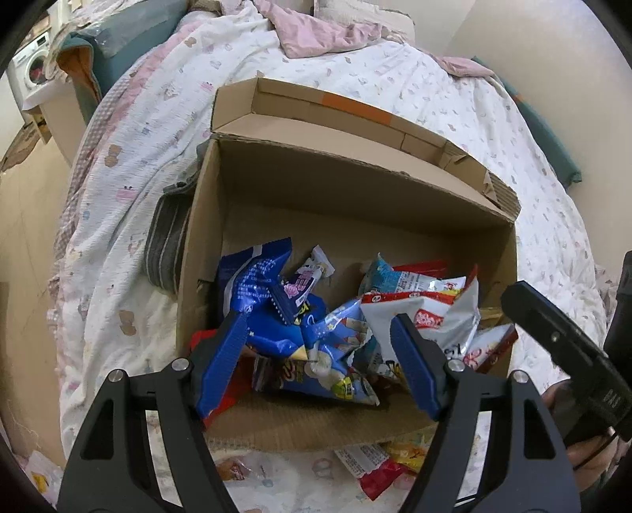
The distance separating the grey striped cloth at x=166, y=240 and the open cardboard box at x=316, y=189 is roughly 14.3 centimetres.
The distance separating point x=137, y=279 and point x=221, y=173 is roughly 14.9 centimetres.
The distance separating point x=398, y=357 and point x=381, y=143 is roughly 29.5 centimetres.
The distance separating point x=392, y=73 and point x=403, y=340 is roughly 68.7 centimetres.
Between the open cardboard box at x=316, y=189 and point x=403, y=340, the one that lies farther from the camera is the open cardboard box at x=316, y=189.
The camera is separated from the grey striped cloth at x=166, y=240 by 19.2 centimetres.
